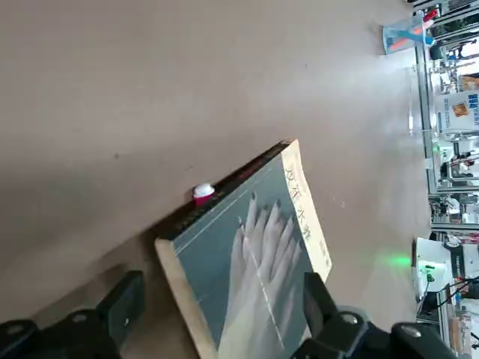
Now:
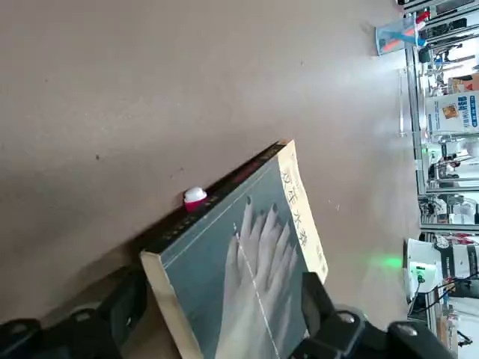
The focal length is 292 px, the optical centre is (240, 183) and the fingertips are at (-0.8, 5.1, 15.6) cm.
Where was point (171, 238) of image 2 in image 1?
[182, 227]
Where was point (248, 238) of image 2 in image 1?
[252, 231]
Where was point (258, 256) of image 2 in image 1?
[262, 248]
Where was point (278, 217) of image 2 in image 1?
[281, 212]
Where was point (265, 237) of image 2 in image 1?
[269, 230]
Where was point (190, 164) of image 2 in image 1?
[199, 162]
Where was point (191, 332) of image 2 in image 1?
[200, 313]
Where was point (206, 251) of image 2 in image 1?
[214, 241]
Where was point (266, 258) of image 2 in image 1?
[270, 250]
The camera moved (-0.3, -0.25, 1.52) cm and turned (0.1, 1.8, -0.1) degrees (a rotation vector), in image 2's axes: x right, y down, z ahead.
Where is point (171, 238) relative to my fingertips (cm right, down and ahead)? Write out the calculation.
In image 1: (182, 227)
Lens distortion: small
Corrected for the turn = (182, 227) rotated by (-0.1, -1.8, 0.1) degrees = (172, 228)
Shift in y = 228 - 238 = -10 px
Pixels from centre = 228 - 183 = 45 px
Depth = (focal length × move down - pixels from centre × move ahead) / shift = (292 × (-0.25) - 45 × 1.52) / (-10) = (-73 - 68.4) / (-10) = -141.4 / (-10) = 14.1 cm
Right of the camera = (x - centre x) × depth / focal length = (171 - 240) × 14.1 / 292 = -3.3 cm
Down from the camera = (y - centre y) × depth / focal length = (238 - 183) × 14.1 / 292 = 2.7 cm
From the fingertips = (right, down, depth) - fingertips = (-3.3, 2.7, 14.1) - (-0.8, 5.1, 15.6) = (-2.5, -2.4, -1.5) cm
Would closing now pinch that exact spot? no
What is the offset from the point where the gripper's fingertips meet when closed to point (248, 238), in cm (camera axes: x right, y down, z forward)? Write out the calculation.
In image 1: (252, 231)
Lens distortion: small
Corrected for the turn = (252, 231) rotated by (-0.1, -1.8, 0.1) degrees = (243, 231)
Shift in y = 231 - 238 = -7 px, too small to triangulate
Depth by eye ≈ 20.3 cm
Right of the camera = (x - centre x) × depth / focal length = (248 - 240) × 20.3 / 292 = 0.6 cm
Down from the camera = (y - centre y) × depth / focal length = (238 - 183) × 20.3 / 292 = 3.8 cm
From the fingertips = (right, down, depth) - fingertips = (0.6, 3.8, 20.3) - (-0.8, 5.1, 15.6) = (1.4, -1.3, 4.7) cm
Would closing now pinch that exact spot? no
